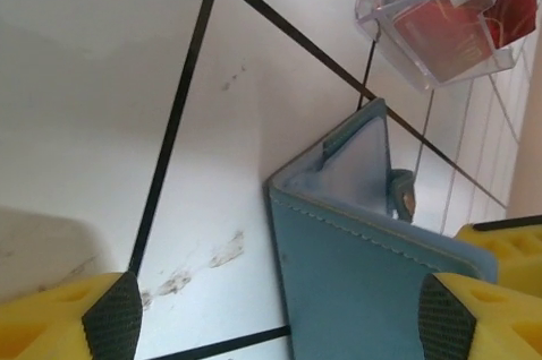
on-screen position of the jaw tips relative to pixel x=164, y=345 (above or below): Above.
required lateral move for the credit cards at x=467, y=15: Right.
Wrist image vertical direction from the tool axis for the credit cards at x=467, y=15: Up.
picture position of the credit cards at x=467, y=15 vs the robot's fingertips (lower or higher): Higher.
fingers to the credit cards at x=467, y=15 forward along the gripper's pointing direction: 11.5 centimetres.
